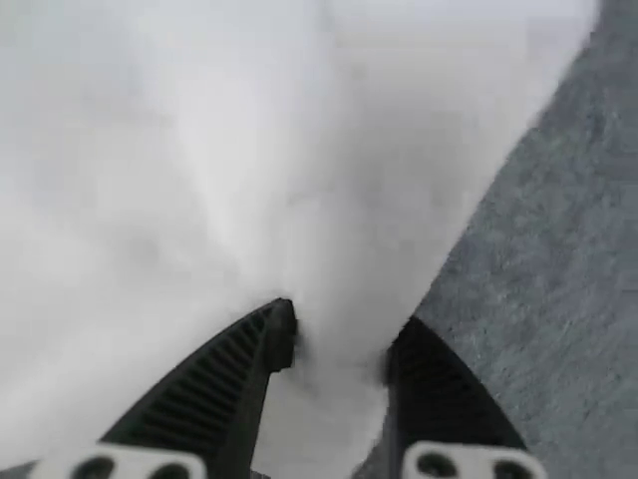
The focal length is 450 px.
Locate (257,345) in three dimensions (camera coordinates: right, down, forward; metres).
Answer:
(-0.017, 0.026, 0.111)

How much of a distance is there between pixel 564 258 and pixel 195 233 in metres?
0.17

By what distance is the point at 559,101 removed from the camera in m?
0.18

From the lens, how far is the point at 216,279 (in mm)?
145

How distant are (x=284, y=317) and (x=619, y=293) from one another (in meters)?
0.20

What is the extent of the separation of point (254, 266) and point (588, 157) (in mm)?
156

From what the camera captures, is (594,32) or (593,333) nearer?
(594,32)

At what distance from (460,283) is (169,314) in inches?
4.53

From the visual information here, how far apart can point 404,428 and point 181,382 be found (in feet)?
0.15

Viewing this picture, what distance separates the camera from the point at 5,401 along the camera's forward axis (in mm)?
123

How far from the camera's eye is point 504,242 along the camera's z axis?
19.3 cm

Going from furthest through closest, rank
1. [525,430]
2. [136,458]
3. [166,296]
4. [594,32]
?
[525,430], [594,32], [166,296], [136,458]

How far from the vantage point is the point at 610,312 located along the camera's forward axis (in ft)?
0.80

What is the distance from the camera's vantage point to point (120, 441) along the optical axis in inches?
3.06

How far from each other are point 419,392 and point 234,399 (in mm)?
38

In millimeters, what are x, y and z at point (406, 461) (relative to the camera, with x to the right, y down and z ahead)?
(13, 37, 74)

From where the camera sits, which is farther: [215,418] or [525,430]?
[525,430]

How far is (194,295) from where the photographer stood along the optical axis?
0.470 feet

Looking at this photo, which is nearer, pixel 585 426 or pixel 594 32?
pixel 594 32

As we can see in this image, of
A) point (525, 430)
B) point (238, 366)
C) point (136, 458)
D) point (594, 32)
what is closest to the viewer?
point (136, 458)

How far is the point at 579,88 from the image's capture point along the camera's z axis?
0.19m

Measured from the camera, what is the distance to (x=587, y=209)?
0.687ft

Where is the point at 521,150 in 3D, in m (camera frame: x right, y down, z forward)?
(0.079, -0.036, 0.183)
